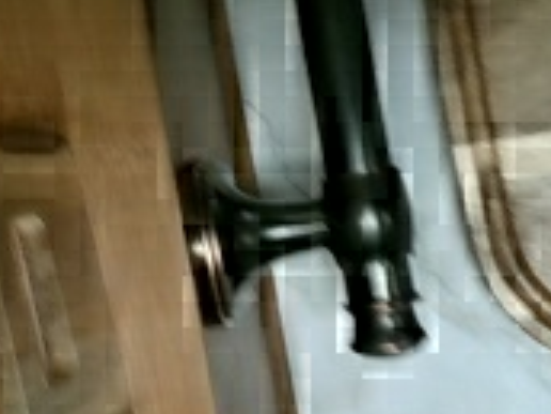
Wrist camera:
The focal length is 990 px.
- Camera-to-spot at pixel (132,110) range? Use millimetres.
- ~268 mm.
- For this photo, is the spot at pixel (126,219) or the spot at pixel (427,107) closer to the camera?
- The spot at pixel (126,219).
- Depth reading at the handle at (334,30)? Use millimetres.
- ~303 mm.
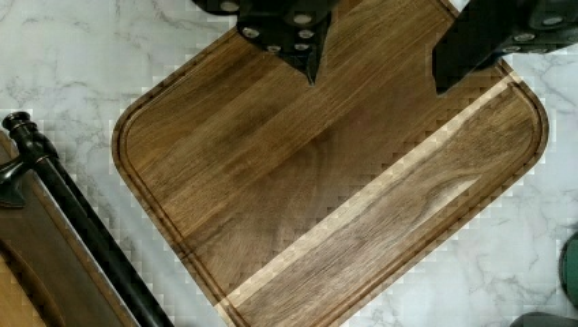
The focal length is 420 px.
- Camera-to-spot at pixel (87,303) range? Use millimetres.
- ~387 mm.
- For this photo, is the handle at (82,218) or the dark wooden tray at (327,177) closer to the camera?
- The handle.
- Depth reading at the spot at pixel (352,57)? Use millimetres.
- ~458 mm.
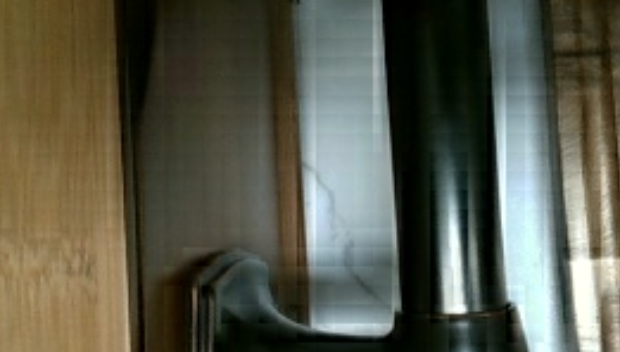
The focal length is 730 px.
- Camera-to-black handle at (433,105) range? Use millimetres.
- ~146 mm.
- For this photo, is the spot at pixel (98,110) or the spot at pixel (464,32) closer to the camera?
- The spot at pixel (98,110).
- Depth reading at the spot at pixel (340,84)? Use millimetres.
- ~230 mm.
